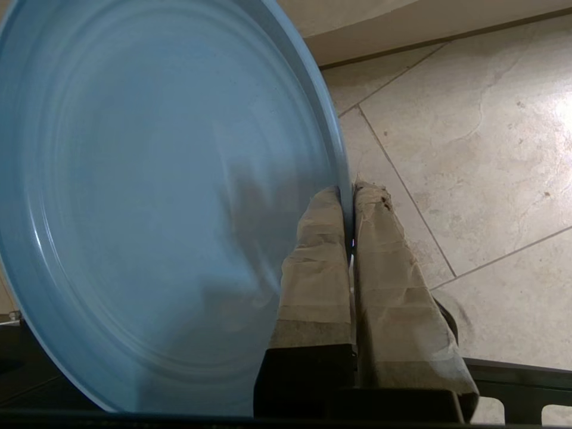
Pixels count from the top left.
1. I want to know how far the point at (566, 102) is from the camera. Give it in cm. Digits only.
50.8
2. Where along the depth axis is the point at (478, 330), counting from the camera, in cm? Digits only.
58.7
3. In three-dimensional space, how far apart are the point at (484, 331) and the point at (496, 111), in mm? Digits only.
343
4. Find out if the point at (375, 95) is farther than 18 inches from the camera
Yes.
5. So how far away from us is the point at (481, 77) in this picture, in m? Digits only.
0.554
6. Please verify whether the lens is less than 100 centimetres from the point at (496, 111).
Yes.
